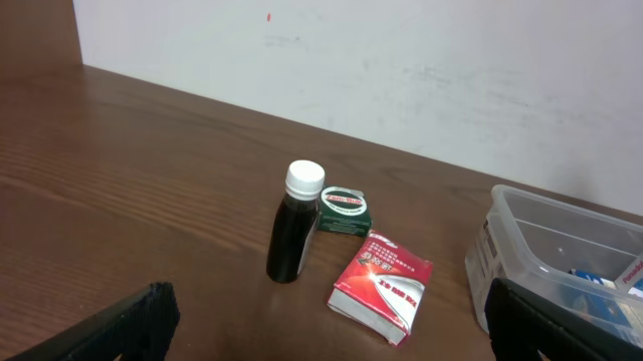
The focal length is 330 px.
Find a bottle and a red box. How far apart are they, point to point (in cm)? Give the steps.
Bottle: pixel (293, 227), depth ≈ 26.6 cm
Red box: pixel (376, 296), depth ≈ 26.8 cm
Offset in the image plane ≈ 8.9 cm
Depth offset = 26.8 - 26.6 = 0.2 cm
Straight-line distance = √(offset in the image plane² + depth offset²) = √(8.9² + 0.2²) = 8.9 cm
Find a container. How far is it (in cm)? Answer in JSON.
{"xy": [544, 239], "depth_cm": 32.2}
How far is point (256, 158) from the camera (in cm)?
48.1
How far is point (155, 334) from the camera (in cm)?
8.5
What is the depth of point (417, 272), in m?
0.301
